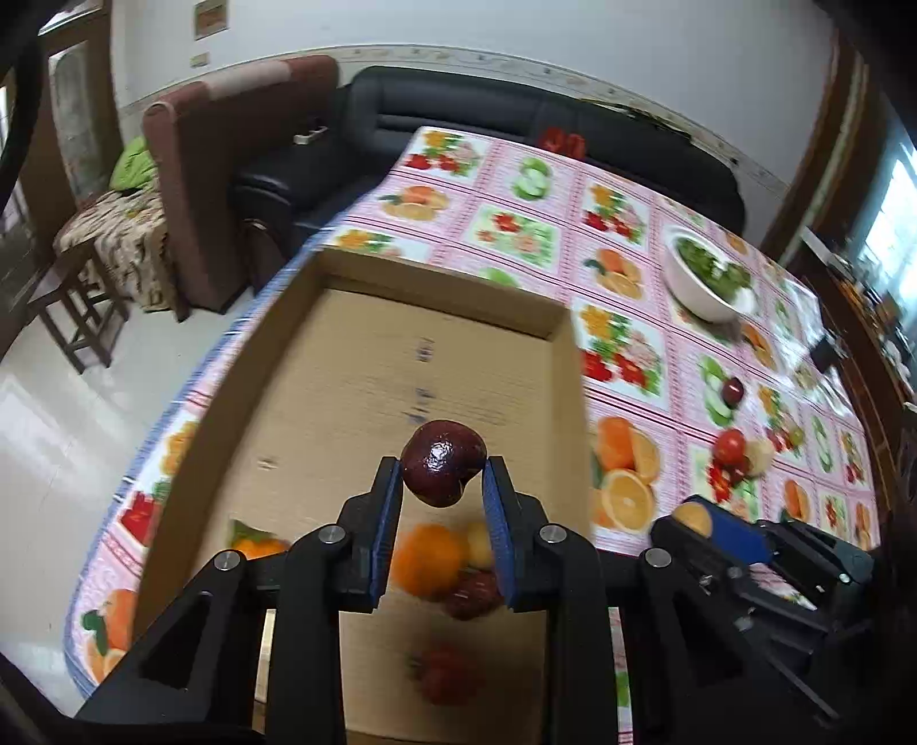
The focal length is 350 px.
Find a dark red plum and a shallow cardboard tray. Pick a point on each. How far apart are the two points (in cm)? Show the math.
Dark red plum: pixel (443, 470), depth: about 10.9 cm
Shallow cardboard tray: pixel (565, 367), depth: about 23.6 cm
Offset across the image: about 9.3 cm
Depth offset = 23.6 - 10.9 = 12.7 cm
Straight-line distance = sqrt(offset across the image^2 + depth offset^2) = sqrt(9.3^2 + 12.7^2) = 15.7 cm
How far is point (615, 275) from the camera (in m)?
0.350
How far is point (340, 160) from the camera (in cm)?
113.8
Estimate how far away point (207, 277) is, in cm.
107.9
